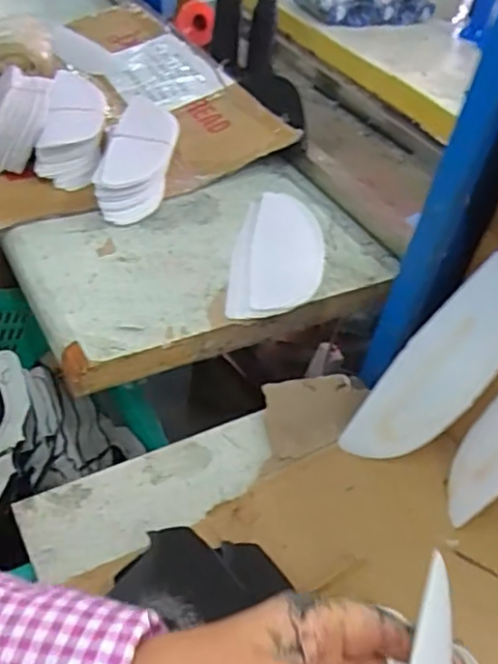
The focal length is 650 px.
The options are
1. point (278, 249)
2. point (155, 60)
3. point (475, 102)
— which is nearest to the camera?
point (475, 102)

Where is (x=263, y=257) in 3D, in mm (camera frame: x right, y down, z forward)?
(16, -83, 725)

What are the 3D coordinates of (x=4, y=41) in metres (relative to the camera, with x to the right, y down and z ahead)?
(-0.357, -0.424, 0.930)

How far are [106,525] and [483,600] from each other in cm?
31.2

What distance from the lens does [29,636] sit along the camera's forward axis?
24.4 centimetres

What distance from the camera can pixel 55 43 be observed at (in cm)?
110.5

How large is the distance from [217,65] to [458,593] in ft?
2.704

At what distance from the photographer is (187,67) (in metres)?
1.014

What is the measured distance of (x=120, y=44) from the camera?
43.20 inches

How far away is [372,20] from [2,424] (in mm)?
925

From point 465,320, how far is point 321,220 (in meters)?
0.276

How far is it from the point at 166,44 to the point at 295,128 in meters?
0.346

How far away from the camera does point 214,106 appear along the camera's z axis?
37.02 inches

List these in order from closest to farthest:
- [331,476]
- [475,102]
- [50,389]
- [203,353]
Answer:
1. [475,102]
2. [331,476]
3. [203,353]
4. [50,389]

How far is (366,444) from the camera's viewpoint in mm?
608

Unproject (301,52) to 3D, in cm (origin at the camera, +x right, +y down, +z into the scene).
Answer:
(9.1, -49.1, 115.1)

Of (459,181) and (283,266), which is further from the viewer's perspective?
(283,266)

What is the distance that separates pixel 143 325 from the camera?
0.629m

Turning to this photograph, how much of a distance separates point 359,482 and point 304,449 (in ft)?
0.190

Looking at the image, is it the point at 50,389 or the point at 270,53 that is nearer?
the point at 50,389

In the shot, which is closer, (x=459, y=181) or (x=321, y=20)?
(x=459, y=181)

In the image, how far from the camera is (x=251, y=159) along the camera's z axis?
869 millimetres

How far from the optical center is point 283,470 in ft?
1.932
